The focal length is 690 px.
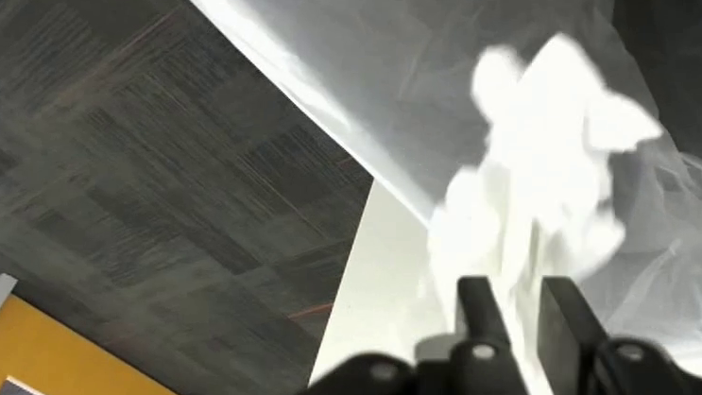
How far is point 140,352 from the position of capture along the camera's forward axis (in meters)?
2.84

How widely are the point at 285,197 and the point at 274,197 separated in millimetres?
37

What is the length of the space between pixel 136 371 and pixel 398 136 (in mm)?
2864

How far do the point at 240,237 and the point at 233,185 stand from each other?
0.23 m

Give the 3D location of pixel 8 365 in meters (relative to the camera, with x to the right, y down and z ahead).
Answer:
(-1.327, 0.654, 2.721)

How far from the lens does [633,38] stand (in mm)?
611

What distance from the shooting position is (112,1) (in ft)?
4.84

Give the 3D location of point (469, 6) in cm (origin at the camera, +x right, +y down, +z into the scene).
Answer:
(7.6, -12.1, 44.8)

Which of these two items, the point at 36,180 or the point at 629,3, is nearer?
the point at 629,3

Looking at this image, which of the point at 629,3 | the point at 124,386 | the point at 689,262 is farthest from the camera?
the point at 124,386

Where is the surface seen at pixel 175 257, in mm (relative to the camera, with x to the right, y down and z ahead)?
(-547, 189, 2187)

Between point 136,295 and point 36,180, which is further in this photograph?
point 136,295

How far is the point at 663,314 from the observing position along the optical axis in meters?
0.52

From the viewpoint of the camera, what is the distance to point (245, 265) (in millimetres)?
2114

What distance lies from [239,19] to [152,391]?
292.3cm

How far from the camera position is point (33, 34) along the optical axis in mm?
1612

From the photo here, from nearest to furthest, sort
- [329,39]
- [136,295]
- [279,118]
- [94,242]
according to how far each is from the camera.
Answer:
1. [329,39]
2. [279,118]
3. [94,242]
4. [136,295]

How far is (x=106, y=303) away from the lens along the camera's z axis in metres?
2.57

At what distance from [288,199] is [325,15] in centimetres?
142.7

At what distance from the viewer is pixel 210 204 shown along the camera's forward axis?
1927 mm

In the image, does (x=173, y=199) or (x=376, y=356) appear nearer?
(x=376, y=356)

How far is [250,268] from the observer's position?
6.931 feet

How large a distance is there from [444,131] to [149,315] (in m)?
2.30
